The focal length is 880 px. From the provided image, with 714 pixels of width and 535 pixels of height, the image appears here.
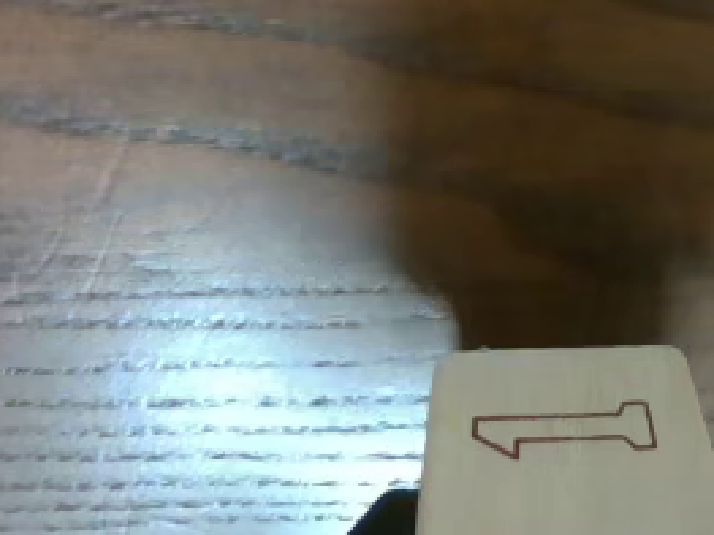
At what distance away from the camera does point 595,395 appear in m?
0.093

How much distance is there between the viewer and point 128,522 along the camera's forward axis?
0.137 m

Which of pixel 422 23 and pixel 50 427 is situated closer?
pixel 422 23

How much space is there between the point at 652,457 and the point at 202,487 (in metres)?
0.071

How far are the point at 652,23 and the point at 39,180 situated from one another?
0.262 feet

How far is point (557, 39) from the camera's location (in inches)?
4.25

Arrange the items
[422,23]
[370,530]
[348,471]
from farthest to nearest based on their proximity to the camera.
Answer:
[348,471]
[422,23]
[370,530]

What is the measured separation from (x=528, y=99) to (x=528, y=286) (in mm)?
25

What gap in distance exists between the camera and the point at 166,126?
11.8cm

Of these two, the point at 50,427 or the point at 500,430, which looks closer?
the point at 500,430

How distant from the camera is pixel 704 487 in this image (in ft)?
0.262

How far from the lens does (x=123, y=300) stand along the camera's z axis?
0.414 ft

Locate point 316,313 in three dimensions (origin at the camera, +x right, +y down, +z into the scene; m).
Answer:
(-0.005, 0.006, 0.123)

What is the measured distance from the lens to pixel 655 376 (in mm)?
94

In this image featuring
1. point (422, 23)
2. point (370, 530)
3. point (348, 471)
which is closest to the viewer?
point (370, 530)

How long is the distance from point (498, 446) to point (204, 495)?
0.058m

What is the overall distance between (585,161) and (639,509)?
4.9 cm

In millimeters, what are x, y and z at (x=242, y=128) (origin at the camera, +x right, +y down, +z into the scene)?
(-14, -18, 117)

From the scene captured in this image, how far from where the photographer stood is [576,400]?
0.093 m

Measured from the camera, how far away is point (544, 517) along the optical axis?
0.263 feet

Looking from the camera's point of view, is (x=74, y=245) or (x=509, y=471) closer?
(x=509, y=471)

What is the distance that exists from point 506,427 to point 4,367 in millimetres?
73

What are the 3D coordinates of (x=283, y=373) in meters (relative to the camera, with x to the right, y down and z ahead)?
(-0.009, 0.014, 0.127)
